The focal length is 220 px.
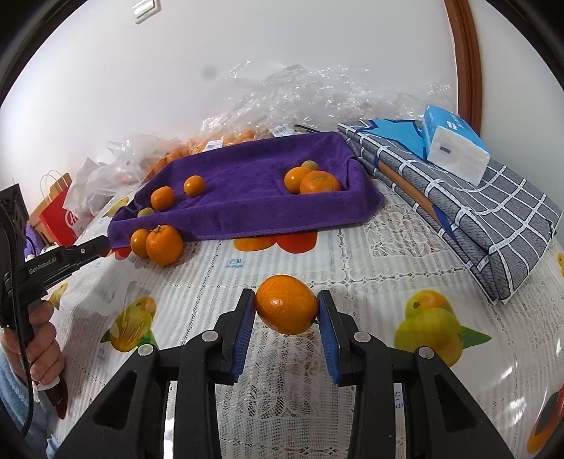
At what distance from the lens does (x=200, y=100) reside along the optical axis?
442 mm

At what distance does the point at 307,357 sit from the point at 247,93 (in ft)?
1.715

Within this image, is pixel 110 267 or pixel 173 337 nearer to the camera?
pixel 173 337

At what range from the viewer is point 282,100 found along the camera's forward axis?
0.406m

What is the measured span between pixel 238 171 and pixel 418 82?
0.493 m

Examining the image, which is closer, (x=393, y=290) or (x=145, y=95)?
(x=393, y=290)

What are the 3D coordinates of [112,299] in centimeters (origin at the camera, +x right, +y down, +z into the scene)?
(-19.6, 6.7, 18.1)

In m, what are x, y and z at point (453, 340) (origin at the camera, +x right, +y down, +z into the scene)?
(0.112, 0.067, 0.102)

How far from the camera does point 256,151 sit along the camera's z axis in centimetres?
35.7

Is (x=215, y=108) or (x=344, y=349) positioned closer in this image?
(x=344, y=349)

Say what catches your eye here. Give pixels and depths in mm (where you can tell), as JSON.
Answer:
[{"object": "tissue pack", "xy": [455, 145], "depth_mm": 190}, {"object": "folded grey checked cloth", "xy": [476, 208]}, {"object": "towel", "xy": [247, 198]}]

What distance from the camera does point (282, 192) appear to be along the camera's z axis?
9.87 inches

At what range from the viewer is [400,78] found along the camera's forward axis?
1.182 feet

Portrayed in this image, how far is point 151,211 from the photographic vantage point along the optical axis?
264 mm

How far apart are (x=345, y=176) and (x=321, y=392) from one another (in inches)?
8.04

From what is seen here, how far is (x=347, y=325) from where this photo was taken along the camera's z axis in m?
0.087

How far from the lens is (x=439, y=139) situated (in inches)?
7.85

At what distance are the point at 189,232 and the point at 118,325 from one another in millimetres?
128
